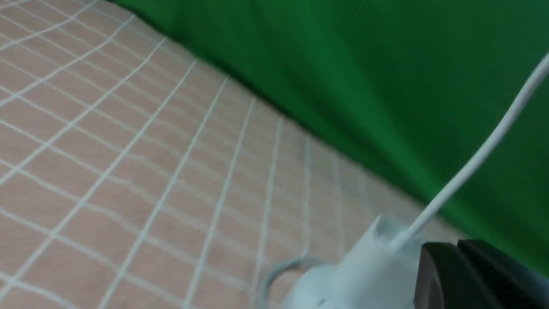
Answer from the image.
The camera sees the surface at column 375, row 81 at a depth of 0.651 m.
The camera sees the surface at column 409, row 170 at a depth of 0.690 m.
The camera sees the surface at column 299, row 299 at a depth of 0.324 m.
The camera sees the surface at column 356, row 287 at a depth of 0.343 m.
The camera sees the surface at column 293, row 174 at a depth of 0.541 m.
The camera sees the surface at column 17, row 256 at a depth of 0.260 m.
